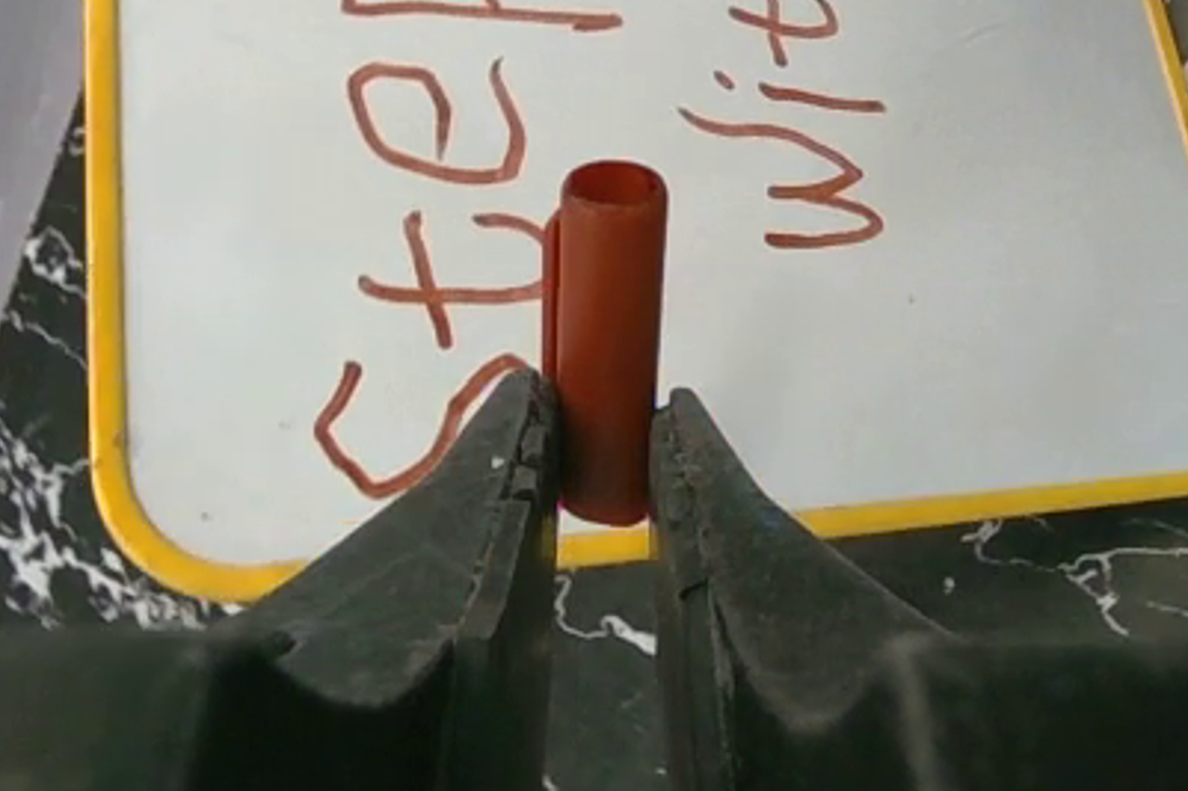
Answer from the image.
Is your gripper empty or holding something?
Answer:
Holding something
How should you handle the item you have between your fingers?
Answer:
Grip it gently but firmly by its sides, so that it neither slips nor gets squashed.
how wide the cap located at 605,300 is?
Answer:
1.2 cm
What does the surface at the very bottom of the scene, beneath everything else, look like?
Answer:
It is a dark, marble-patterned surface with white veins.
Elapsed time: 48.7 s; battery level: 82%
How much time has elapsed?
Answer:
48.7 s
